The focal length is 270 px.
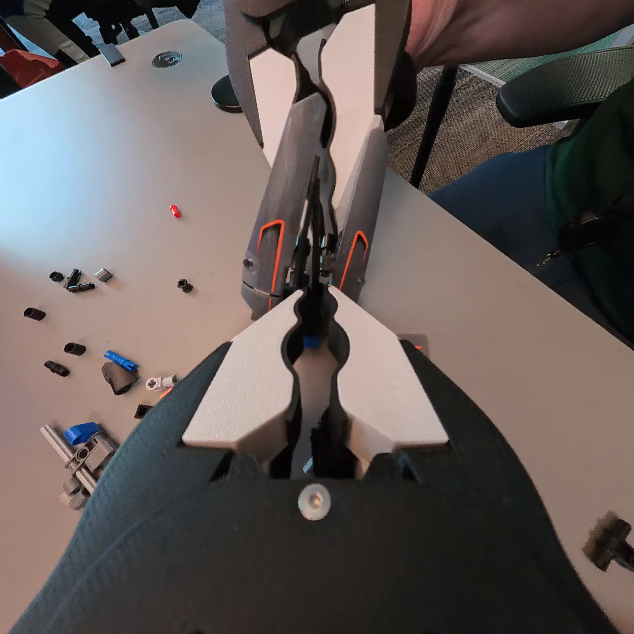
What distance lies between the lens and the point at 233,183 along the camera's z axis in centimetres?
22.7

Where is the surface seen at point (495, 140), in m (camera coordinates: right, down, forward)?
(0.827, -0.817, 1.231)

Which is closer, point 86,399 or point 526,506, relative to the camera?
point 526,506

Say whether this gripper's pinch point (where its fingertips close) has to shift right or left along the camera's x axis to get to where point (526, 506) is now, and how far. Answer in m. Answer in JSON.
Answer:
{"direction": "right", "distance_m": 0.041}

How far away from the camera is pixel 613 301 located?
0.206 m

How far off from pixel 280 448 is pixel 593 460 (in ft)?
0.541

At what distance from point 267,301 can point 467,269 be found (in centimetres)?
13.6

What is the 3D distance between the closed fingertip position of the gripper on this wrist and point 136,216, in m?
0.179

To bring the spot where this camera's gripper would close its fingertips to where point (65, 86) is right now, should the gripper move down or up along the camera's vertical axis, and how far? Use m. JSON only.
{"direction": "up", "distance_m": 0.249}

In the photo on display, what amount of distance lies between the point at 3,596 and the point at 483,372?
0.902ft

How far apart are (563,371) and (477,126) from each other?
1.596 m

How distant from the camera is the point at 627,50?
0.319 m

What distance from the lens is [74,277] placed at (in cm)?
19.8

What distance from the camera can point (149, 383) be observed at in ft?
0.524

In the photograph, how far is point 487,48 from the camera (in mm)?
214

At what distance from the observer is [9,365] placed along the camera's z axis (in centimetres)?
18.0

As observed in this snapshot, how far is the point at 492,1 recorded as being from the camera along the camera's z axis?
0.185 metres

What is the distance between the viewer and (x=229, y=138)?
250mm

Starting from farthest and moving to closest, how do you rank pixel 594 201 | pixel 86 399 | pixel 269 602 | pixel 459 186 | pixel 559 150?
pixel 459 186 > pixel 559 150 > pixel 594 201 > pixel 86 399 > pixel 269 602

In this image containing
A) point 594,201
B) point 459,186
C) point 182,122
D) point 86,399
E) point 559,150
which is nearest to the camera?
point 86,399

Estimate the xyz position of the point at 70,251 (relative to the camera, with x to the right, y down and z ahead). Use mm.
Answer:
(-198, -53, 213)

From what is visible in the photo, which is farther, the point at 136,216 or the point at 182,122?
the point at 182,122

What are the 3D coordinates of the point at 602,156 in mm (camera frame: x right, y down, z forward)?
(228, -128, 212)

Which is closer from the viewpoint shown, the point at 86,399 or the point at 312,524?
the point at 312,524

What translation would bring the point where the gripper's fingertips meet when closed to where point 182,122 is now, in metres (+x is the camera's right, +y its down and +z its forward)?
(-0.134, -0.178, 0.113)

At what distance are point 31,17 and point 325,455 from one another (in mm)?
1930

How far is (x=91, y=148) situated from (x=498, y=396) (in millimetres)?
400
